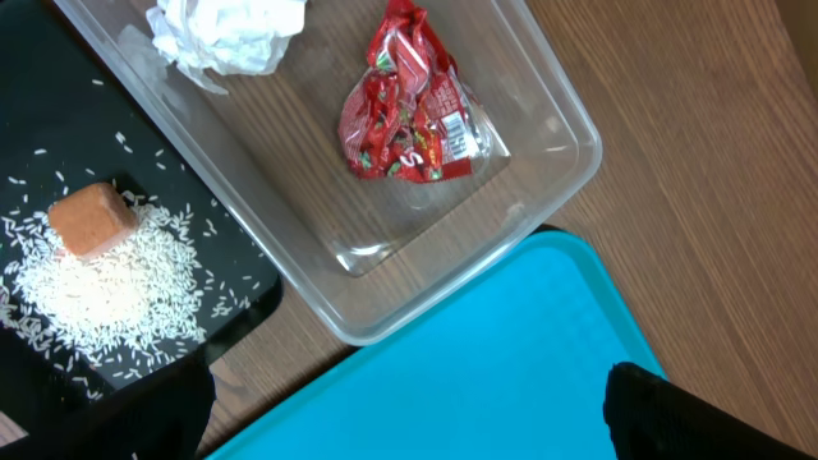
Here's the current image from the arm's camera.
[request] I want to know the distance between the gripper fingertips and the napkin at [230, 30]. Answer in centimeters. Roughly is fine.
[reply] 21 cm
[request] What left/right and up/down correction puts the black tray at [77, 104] dead ahead of the jaws? Answer in centimeters. Roughly is fine.
[reply] Left 22 cm, up 3 cm
[request] Straight-line distance, gripper fingertips to the orange cube? Answer in centimeters. Roughly is fine.
[reply] 26 cm
[request] How far does the hand need to go straight ahead to be even with the black tray? Answer in centimeters. Roughly is fine.
[reply] 21 cm
